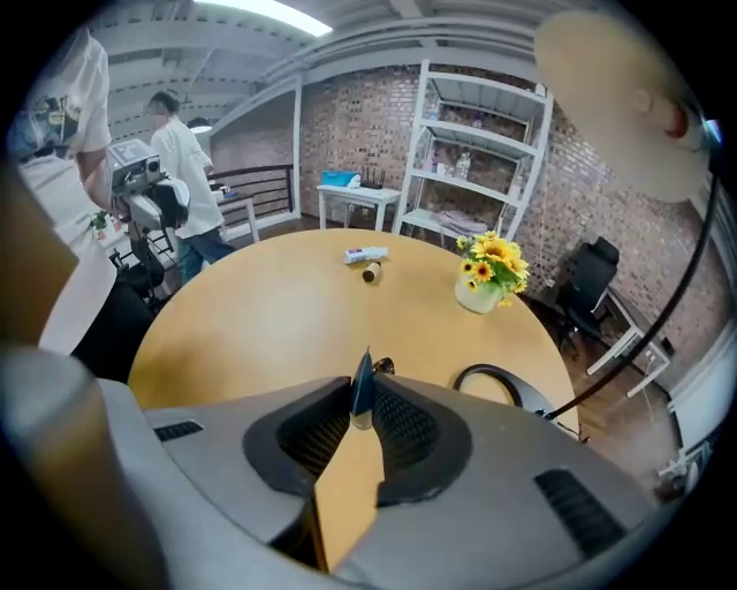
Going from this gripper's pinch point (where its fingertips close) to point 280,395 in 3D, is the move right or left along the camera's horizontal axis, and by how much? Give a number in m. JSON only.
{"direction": "left", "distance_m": 0.033}

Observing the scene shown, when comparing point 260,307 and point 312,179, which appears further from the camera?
point 312,179

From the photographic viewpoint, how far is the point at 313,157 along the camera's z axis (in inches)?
95.29

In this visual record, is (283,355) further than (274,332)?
No

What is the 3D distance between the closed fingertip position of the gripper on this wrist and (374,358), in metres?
0.18

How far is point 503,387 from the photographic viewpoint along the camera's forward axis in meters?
0.23

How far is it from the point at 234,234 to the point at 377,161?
2400mm

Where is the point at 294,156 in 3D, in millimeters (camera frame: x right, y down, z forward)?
(-1196, -2248, 2432)

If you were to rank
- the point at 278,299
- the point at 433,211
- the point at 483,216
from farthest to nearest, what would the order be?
the point at 433,211 → the point at 483,216 → the point at 278,299

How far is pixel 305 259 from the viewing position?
498mm

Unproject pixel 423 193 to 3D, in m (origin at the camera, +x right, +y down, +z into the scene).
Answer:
(0.713, -1.147, 1.895)

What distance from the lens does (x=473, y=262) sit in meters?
0.33

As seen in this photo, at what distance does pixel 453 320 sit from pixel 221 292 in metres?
0.55

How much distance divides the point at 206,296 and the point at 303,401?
1.442 ft

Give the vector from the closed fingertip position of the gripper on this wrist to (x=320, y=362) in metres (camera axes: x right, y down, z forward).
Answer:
(-0.063, 0.066, 0.153)

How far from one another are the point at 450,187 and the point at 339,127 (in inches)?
70.82

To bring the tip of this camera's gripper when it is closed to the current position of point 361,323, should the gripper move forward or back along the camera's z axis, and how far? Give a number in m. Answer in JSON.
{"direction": "forward", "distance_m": 0.227}

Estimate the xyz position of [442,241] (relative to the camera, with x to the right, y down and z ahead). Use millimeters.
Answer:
(696, -411, 1438)

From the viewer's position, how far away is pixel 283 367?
0.24 metres

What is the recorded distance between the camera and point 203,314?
0.961ft

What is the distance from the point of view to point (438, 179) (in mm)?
1213

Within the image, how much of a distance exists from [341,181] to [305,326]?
184.7 centimetres

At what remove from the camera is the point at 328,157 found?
229.7 centimetres

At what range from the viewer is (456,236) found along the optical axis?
1363mm

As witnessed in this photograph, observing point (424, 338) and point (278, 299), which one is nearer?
point (424, 338)

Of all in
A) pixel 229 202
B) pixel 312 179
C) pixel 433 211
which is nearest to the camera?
pixel 229 202

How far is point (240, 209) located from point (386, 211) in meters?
2.32
